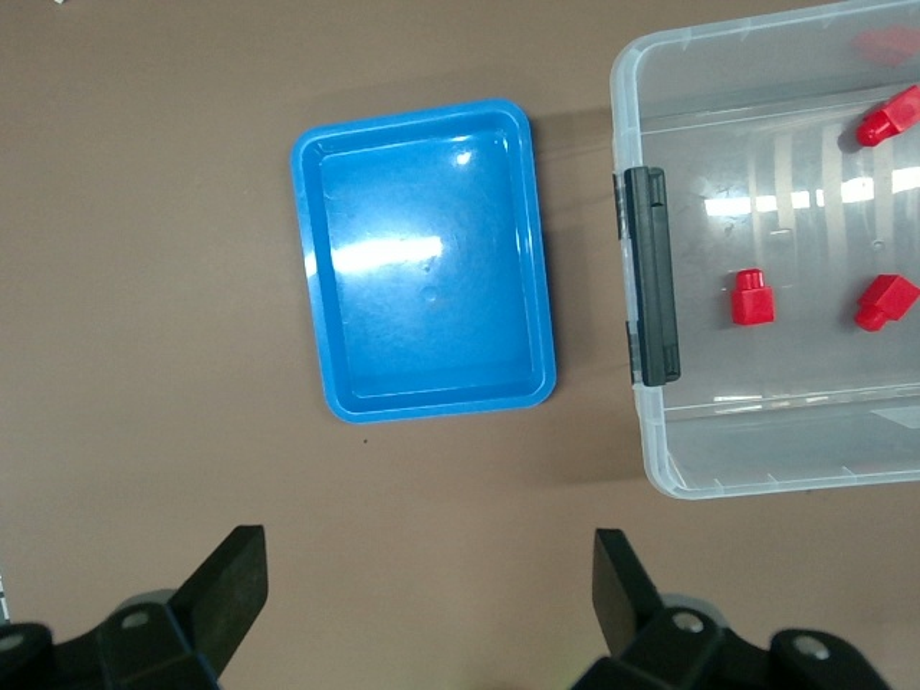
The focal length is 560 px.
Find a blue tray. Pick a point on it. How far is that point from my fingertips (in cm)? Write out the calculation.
Where the fingertips would meet: at (429, 561), depth ≈ 16.4 cm
Blue tray: at (420, 214), depth ≈ 63.0 cm
Forward = object depth - fingertip depth = 63.0 - 16.4 = 46.6 cm
Right of the fingertips ≈ -4.0 cm
Down from the fingertips ≈ -21.6 cm
Distance = sqrt(forward^2 + right^2 + down^2) = sqrt(46.6^2 + (-4.0)^2 + (-21.6)^2) = 51.5 cm
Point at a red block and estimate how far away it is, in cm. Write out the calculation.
Pixel: (752, 295)
Edges: (753, 269), (753, 324)
Span in the image = 324 - 269 = 55 px
Real span ≈ 5.8 cm
Depth = focal length * real span / span in the image = 560 * 5.8 / 55 = 59.1 cm
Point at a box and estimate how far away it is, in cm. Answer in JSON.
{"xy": [745, 173], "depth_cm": 59.4}
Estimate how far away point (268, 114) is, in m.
0.63
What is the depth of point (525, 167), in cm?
59.1
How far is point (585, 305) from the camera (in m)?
0.63
